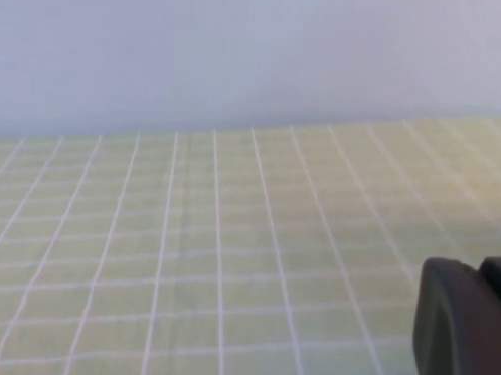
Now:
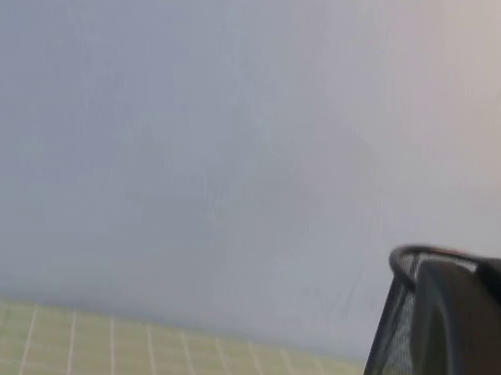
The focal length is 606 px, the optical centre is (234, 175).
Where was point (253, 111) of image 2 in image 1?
out of view
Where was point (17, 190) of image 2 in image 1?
[161, 19]
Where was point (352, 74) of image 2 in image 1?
out of view
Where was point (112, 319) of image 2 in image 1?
[290, 128]
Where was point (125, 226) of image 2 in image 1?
[276, 27]
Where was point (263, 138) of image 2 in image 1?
out of view
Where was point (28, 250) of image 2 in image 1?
[190, 79]
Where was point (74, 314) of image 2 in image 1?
[252, 131]
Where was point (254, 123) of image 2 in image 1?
out of view
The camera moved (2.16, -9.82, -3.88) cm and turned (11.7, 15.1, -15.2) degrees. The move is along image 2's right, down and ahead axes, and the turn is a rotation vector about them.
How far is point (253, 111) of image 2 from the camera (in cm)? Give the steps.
Same point in image 1: out of view, so can't triangulate
Depth ≈ 75.7 cm
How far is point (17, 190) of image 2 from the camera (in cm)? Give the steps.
Same point in image 1: (161, 19)
Lens distortion: small
Without the rotation = (161, 19) rotated by (-11.7, -15.1, 15.2) degrees = (26, 104)
Disparity in y = 104 - 190 = -86 px
Pixels from centre = 104 - 175 = -71 px
Depth = (focal length · move down - pixels from centre · move ahead) / disparity = (606 · (-9.82) - (-71) · (-3.88)) / (-86) = (-5950.92 - 275.48) / (-86) = -6226.4 / (-86) = 72.4 cm
